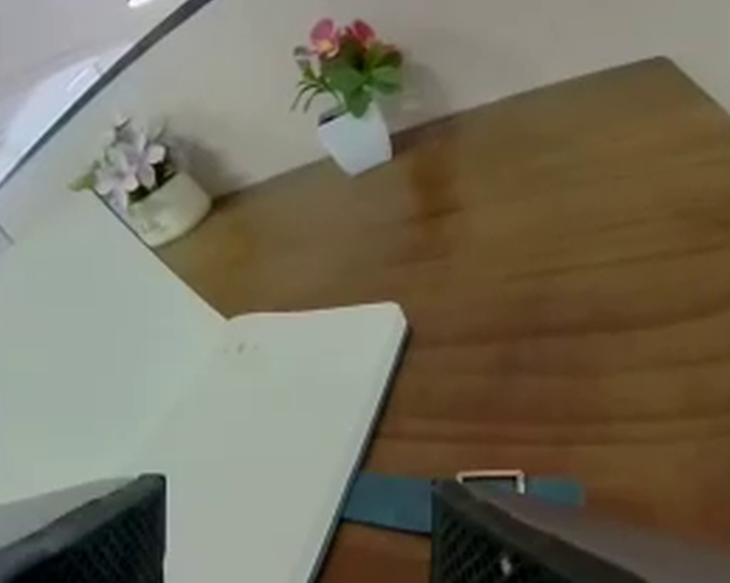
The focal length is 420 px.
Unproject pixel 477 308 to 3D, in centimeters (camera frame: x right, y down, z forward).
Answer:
(6.0, 0.9, 22.7)

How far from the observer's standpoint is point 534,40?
39.6 centimetres

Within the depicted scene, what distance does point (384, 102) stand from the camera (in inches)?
19.10

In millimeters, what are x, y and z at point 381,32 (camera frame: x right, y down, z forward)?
(26, -287, 431)

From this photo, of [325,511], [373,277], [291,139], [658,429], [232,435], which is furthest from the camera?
[291,139]

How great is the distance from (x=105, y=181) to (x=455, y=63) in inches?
17.53

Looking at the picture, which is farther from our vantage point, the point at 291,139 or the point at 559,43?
the point at 291,139

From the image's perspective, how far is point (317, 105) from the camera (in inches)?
20.14

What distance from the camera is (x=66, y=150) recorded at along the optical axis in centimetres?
68.7

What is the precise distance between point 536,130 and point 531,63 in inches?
4.70

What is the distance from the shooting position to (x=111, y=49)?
3.972m

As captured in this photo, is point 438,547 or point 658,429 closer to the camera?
point 438,547

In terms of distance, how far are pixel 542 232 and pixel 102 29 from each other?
5706 millimetres

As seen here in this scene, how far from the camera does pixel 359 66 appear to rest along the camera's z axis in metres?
0.379

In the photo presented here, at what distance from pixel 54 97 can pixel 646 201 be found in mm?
5312

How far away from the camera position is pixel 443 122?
0.463 meters

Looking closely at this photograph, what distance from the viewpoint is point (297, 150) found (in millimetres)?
563

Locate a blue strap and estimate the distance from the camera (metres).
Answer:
[396, 502], 0.159 metres
